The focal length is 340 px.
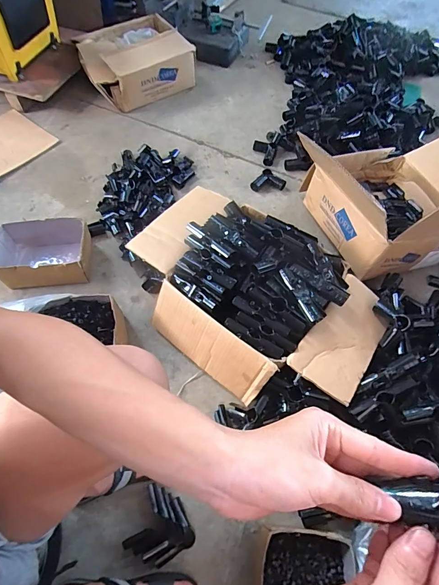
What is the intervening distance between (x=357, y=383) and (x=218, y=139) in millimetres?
911

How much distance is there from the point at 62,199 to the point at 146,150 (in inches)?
11.66

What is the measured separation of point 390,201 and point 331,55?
29.70 inches

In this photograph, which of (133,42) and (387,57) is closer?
(133,42)

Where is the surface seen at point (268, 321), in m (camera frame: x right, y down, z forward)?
(0.097, 0.059, 0.681)

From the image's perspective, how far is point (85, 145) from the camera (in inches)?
45.14

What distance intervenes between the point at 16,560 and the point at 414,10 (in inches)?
100.47

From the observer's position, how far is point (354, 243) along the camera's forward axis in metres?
0.858

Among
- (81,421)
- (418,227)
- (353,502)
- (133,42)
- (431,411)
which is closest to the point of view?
(353,502)

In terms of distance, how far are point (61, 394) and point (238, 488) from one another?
0.151 meters

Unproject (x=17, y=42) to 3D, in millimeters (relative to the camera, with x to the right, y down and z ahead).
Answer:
(-779, -968, 1304)

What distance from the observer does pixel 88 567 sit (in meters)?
0.614

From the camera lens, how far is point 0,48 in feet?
3.621

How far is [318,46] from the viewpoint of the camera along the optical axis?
1.335m

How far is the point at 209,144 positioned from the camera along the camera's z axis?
1.167 meters

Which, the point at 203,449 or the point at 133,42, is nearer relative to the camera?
the point at 203,449

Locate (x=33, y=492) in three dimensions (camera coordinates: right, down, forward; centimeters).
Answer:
(-19.6, 21.1, 35.9)

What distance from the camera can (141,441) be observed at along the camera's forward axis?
9.85 inches

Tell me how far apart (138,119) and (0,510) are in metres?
1.211

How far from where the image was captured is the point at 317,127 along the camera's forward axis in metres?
1.075

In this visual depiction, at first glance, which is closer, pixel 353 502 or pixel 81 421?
pixel 353 502

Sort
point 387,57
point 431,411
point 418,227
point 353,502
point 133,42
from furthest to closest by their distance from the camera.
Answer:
point 387,57 → point 133,42 → point 418,227 → point 431,411 → point 353,502

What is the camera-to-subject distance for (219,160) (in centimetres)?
112.1
